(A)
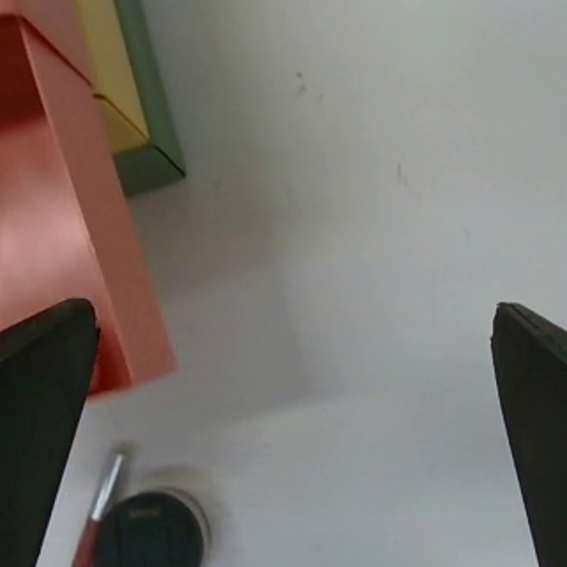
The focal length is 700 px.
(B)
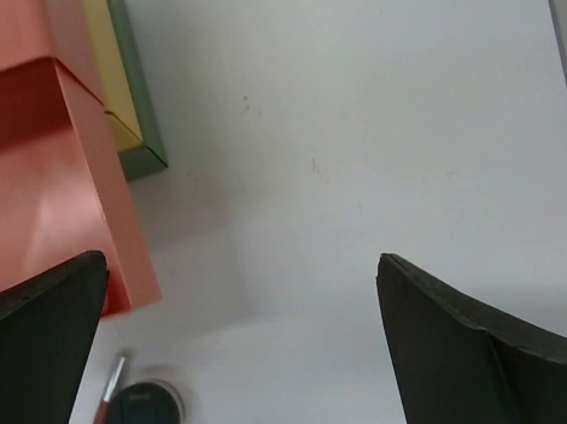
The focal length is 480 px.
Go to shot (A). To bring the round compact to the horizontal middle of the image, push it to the right.
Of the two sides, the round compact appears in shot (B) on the left.
